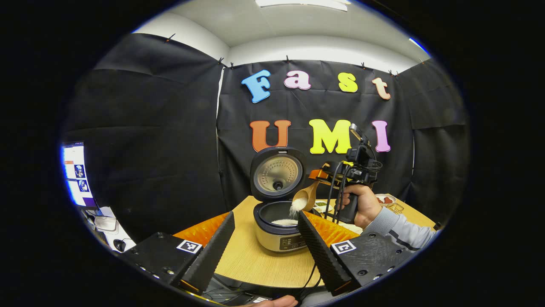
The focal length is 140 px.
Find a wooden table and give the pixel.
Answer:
[256,264]

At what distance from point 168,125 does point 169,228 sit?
0.788 meters

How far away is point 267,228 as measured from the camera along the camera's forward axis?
1.154ft

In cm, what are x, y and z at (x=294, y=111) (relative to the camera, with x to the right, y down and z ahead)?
(17.0, -36.1, 93.9)

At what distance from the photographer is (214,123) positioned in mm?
973

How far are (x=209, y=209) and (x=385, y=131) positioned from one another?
61.51 inches

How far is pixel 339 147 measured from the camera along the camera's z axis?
35.75 inches

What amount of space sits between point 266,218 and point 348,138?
0.845m

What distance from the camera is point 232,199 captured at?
1.036m

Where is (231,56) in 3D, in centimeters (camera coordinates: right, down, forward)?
(-40.7, -113.0, 98.4)

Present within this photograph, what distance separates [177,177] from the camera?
2.391 ft

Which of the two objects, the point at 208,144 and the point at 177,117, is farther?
the point at 208,144

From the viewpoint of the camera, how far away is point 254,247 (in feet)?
1.258

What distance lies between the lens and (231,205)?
1041 millimetres

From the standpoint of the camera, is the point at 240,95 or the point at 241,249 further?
the point at 240,95

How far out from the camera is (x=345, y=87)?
84.3cm

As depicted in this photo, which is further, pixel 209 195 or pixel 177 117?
pixel 209 195

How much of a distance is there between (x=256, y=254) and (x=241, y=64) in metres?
1.488
